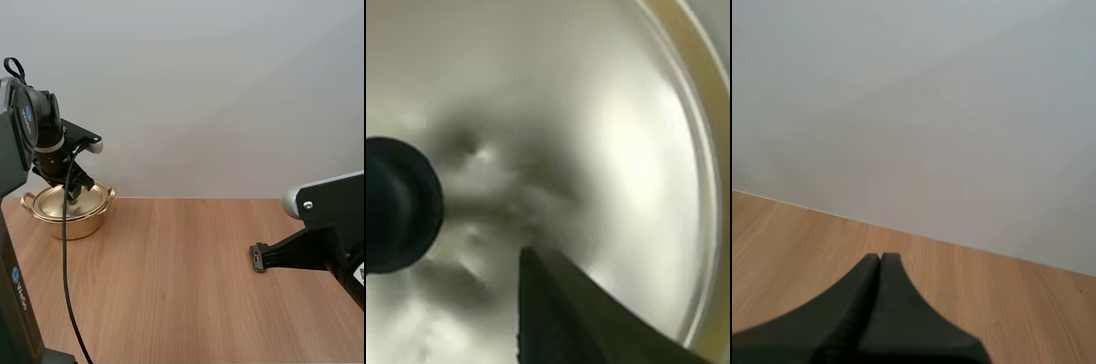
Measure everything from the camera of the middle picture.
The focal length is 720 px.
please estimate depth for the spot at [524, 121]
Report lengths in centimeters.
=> 14.8 centimeters, roughly.
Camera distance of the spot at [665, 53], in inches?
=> I'd say 5.7 inches.
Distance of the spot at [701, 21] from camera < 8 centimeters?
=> no
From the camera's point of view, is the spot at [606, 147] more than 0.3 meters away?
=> no
